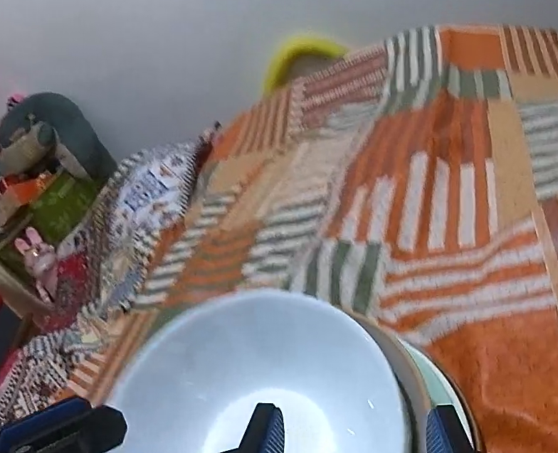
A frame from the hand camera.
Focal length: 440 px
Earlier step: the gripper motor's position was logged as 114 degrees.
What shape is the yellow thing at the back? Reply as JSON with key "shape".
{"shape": "arch"}
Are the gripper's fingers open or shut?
The gripper's fingers are open.
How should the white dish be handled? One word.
Gently
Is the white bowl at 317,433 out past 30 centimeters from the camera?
No.
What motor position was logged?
114 degrees
